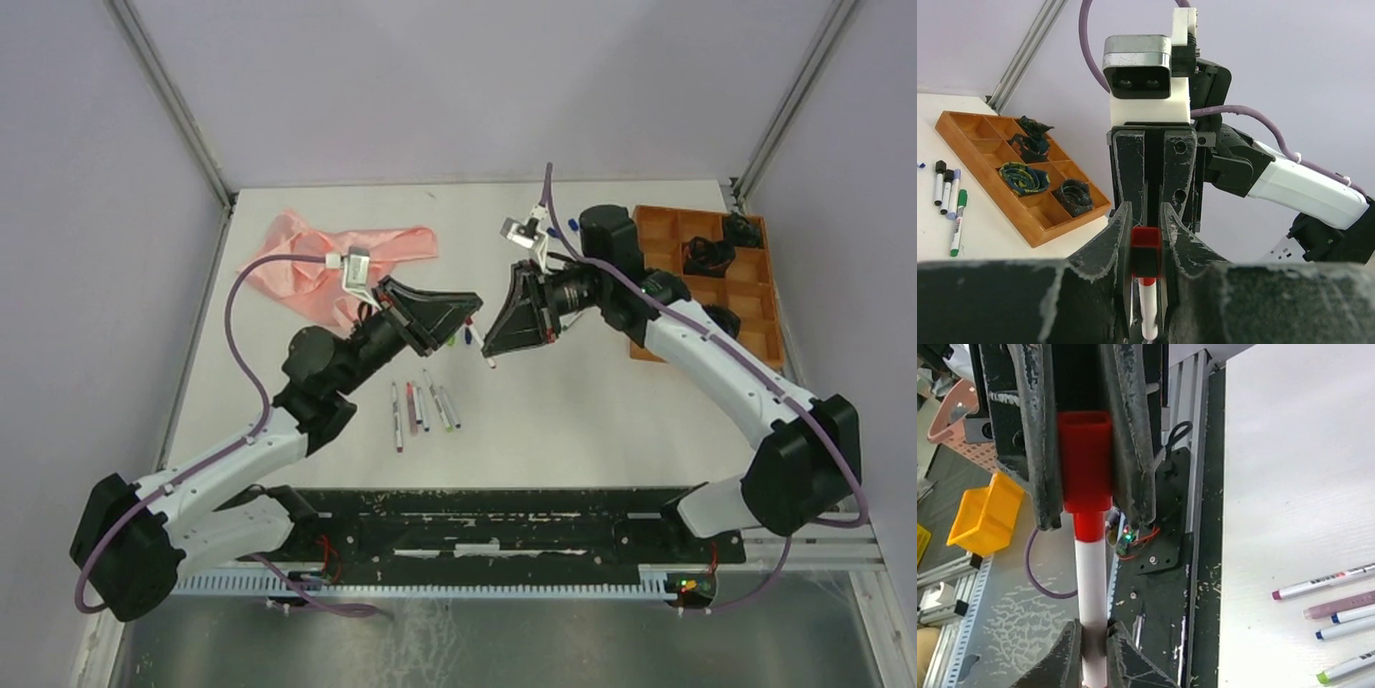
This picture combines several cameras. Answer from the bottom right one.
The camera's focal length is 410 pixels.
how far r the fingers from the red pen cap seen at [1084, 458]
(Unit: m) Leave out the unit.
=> 0.070
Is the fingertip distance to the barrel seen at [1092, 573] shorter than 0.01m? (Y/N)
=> N
